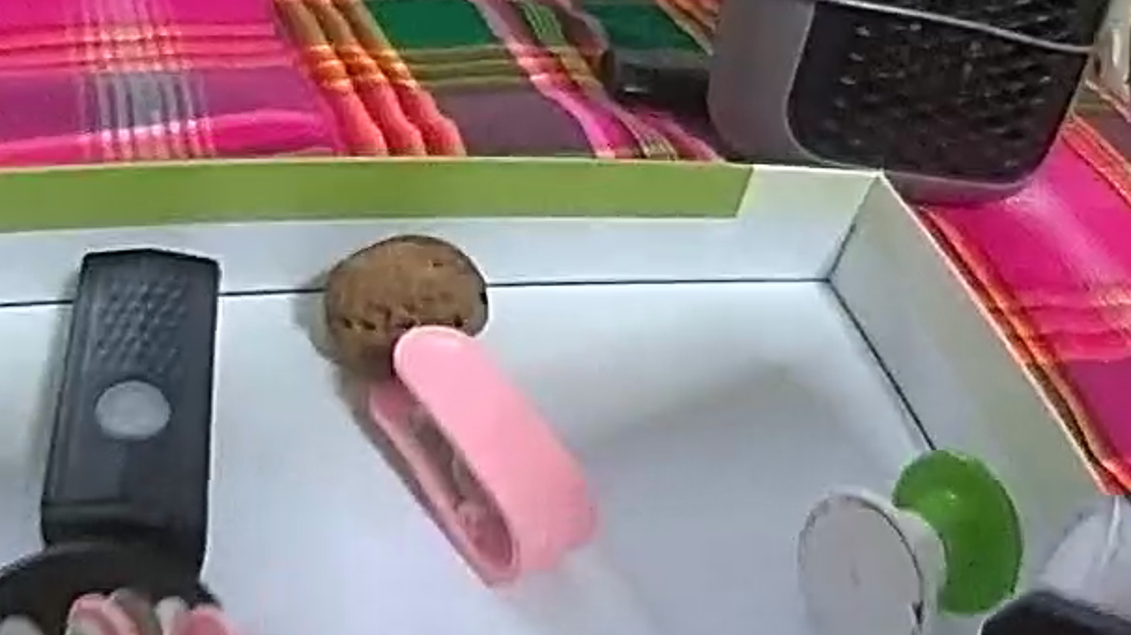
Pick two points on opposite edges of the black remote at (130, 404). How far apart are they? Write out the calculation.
True span ≈ 2.6 cm
Edges: (57, 394), (209, 415)
Span in the image = √((209 − 57)² + (415 − 394)²) = 153 px
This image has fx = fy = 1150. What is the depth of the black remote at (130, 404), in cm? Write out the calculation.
Distance = focal length × true span ÷ span in the image = 1150 × 2.6 ÷ 153 = 19.5 cm
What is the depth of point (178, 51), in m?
0.316
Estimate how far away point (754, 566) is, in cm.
21.2
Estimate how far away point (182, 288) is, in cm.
20.9
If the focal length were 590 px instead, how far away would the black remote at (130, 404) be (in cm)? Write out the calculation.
Distance = focal length × true span ÷ span in the image = 590 × 2.6 ÷ 153 = 10.0 cm
